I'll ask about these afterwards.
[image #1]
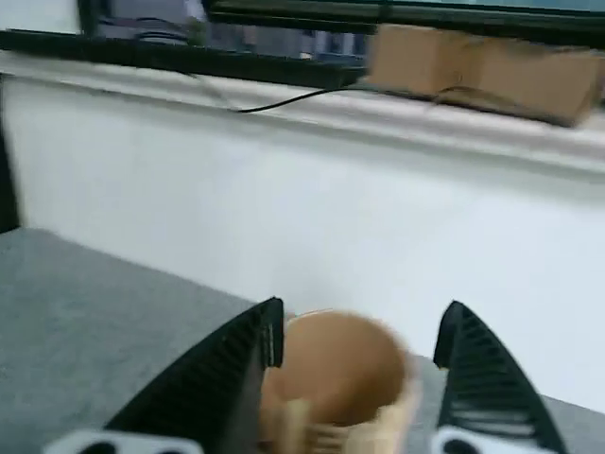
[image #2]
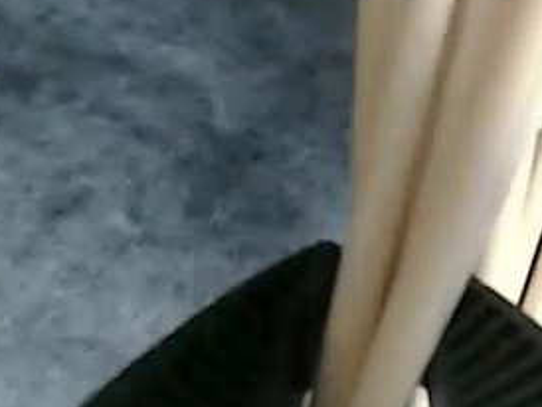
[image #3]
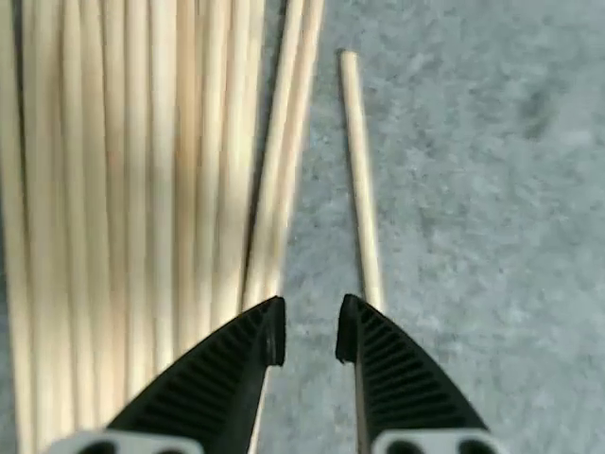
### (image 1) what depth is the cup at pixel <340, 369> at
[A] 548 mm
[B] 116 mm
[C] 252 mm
C

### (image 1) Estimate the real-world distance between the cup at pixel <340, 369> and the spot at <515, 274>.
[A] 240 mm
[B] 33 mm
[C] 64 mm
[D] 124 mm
A

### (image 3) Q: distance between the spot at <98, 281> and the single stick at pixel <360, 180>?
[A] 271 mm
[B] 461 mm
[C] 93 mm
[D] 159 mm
C

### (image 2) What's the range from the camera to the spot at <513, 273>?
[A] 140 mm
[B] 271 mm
A

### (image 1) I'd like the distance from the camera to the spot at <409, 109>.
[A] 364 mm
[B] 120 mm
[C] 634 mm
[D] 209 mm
A

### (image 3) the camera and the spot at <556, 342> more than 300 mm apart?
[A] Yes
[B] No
B

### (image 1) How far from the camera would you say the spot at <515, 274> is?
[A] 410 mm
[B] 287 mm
A

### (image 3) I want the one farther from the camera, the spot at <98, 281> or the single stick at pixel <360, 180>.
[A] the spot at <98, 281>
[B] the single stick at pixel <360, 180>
B

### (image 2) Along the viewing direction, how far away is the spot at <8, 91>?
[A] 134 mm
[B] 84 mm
A

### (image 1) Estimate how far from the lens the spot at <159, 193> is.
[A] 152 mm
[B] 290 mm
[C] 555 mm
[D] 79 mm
C

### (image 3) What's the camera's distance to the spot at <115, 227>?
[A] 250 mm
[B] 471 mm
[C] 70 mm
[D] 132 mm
D

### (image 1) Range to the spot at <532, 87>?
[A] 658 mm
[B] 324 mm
B

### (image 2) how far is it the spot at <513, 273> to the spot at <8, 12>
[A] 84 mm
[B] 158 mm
A

